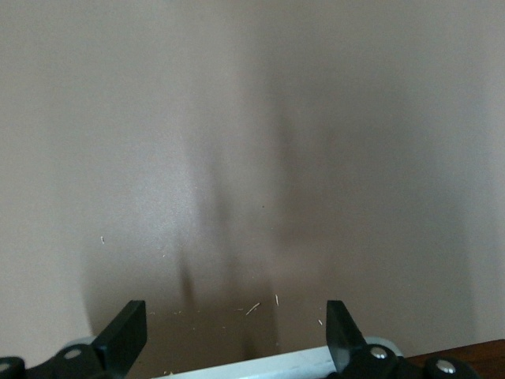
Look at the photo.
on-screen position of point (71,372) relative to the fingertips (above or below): below
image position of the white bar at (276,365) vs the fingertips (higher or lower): lower
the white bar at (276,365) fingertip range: 0.03 meters
